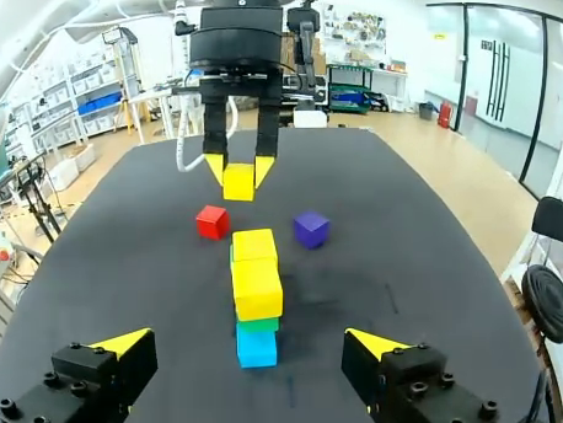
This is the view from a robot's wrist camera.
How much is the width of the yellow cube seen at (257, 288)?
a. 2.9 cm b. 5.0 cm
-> a
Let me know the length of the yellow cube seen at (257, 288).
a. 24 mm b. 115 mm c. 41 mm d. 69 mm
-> c
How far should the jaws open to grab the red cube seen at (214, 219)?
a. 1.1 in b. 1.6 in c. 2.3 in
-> b
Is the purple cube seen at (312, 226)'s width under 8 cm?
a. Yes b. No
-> a
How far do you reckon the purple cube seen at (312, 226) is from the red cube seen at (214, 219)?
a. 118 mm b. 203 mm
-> a
